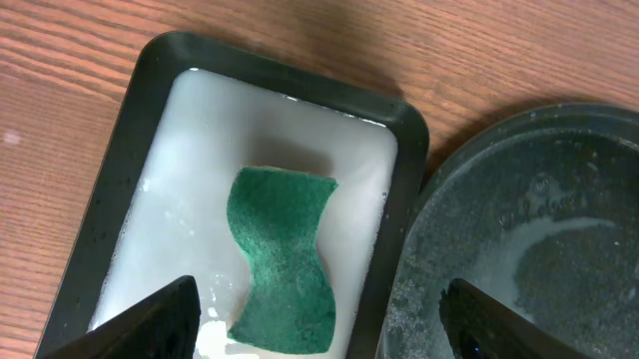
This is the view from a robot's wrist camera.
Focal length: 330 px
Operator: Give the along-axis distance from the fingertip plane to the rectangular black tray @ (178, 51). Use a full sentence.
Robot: Ignoring sideways offset, the rectangular black tray @ (178, 51) is ahead of the fingertips along the tool axis by 15.2 cm.
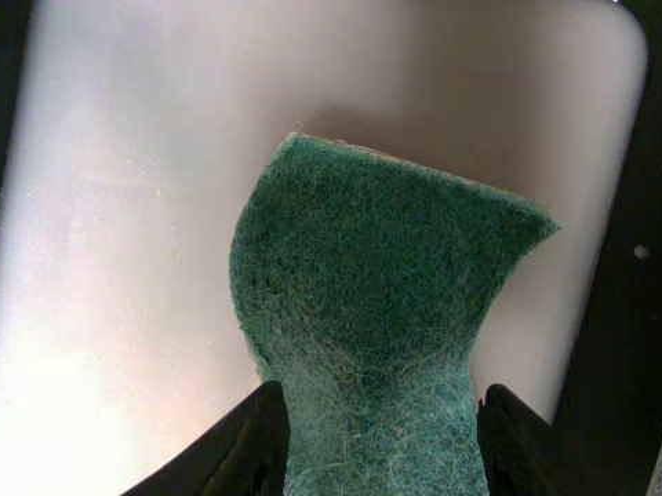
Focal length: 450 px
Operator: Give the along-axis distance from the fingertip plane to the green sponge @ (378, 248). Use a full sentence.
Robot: Ignoring sideways offset, the green sponge @ (378, 248) is ahead of the fingertips along the tool axis by 2.3 cm.
